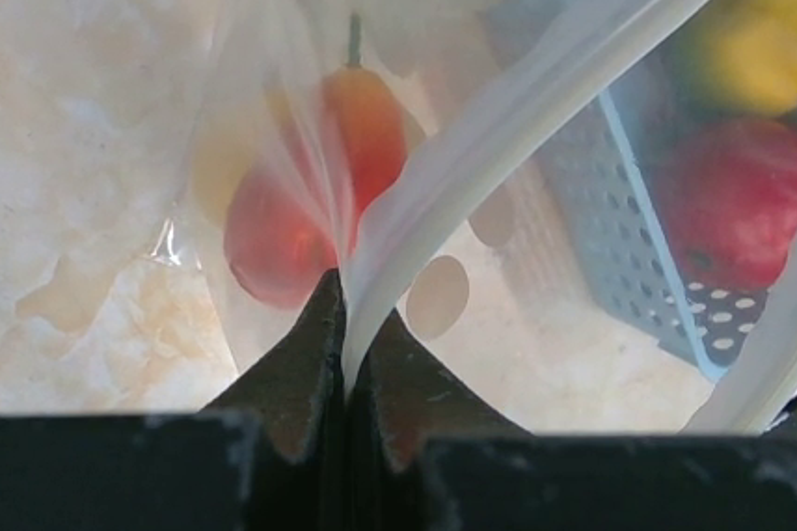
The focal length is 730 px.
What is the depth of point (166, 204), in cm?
31.5
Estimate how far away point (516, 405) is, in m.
0.37
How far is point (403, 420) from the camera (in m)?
0.08
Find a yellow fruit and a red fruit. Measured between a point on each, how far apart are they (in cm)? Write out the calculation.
Yellow fruit: pixel (756, 49), depth ≈ 32.2 cm
Red fruit: pixel (732, 189), depth ≈ 31.7 cm
Offset in the image plane ≈ 6.4 cm
Depth offset = 32.2 - 31.7 = 0.5 cm
Straight-line distance = sqrt(offset in the image plane^2 + depth offset^2) = sqrt(6.4^2 + 0.5^2) = 6.4 cm
